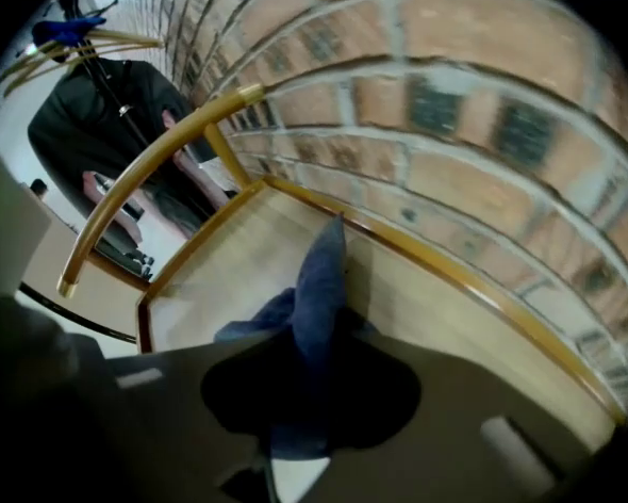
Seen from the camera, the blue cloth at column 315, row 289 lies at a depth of 0.10 m.
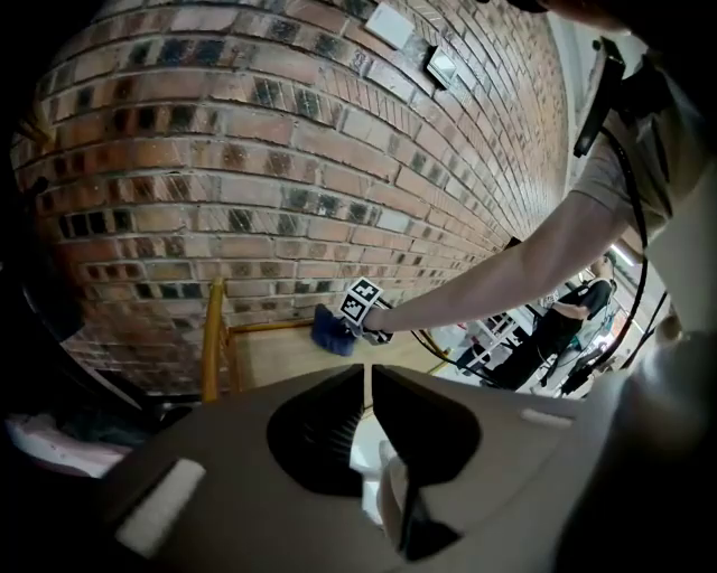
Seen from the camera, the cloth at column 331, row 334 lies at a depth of 0.45 m.
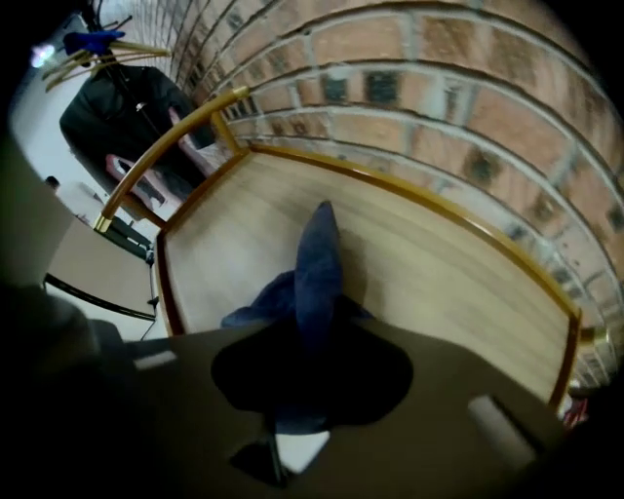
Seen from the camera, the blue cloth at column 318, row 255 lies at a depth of 0.10 m.
